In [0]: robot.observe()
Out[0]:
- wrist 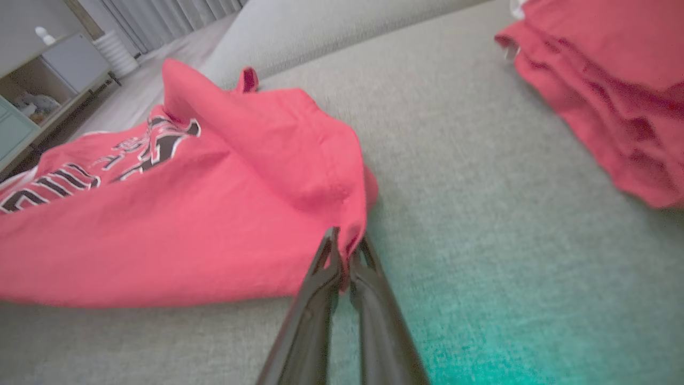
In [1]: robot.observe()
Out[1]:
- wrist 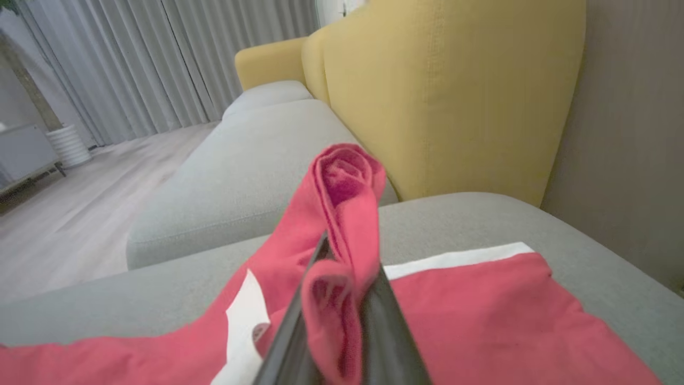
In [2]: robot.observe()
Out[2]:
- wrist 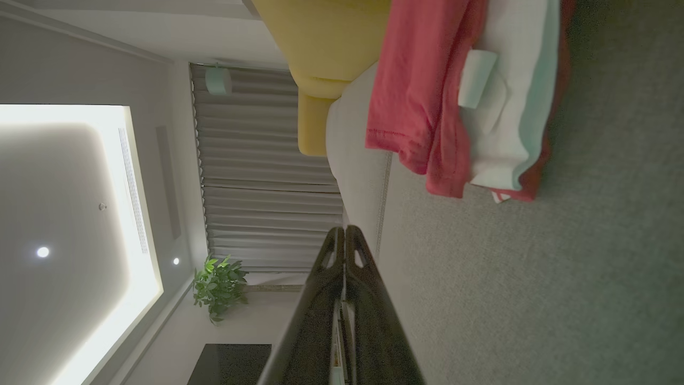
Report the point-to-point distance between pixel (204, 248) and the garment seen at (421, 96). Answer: 441.1 centimetres
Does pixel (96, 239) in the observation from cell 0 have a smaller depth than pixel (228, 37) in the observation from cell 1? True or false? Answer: true
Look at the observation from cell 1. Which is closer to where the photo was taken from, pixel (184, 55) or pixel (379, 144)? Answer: pixel (379, 144)
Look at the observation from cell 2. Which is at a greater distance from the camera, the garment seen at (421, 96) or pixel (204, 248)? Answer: pixel (204, 248)
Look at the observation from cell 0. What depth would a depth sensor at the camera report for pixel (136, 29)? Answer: 282.0 centimetres
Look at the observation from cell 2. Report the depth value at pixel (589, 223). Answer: 10.9 centimetres
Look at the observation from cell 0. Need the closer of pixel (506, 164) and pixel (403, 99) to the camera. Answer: pixel (506, 164)
